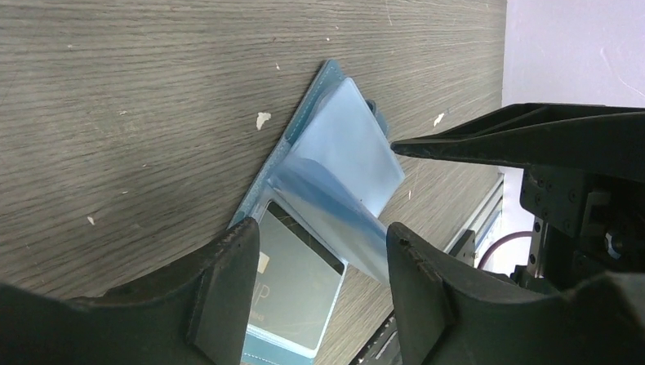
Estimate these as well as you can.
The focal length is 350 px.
Q1. When you look at this picture and think about how far things are from the camera, which would you say is nearer, point (4, 235) or point (295, 36)? Answer in a sentence.
A1. Looking at point (4, 235) and point (295, 36), the camera sits closer to point (4, 235).

Q2. When you look at this picture and think about how far things are from the camera, which would you say is nearer, point (558, 79) or point (368, 84)? Answer in a sentence.
A2. Looking at point (558, 79) and point (368, 84), the camera sits closer to point (368, 84).

Q3. When you look at this picture and think about how far things are from the camera, which would you say is nearer, point (154, 159) or point (407, 64)? Answer in a sentence.
A3. Looking at point (154, 159) and point (407, 64), the camera sits closer to point (154, 159).

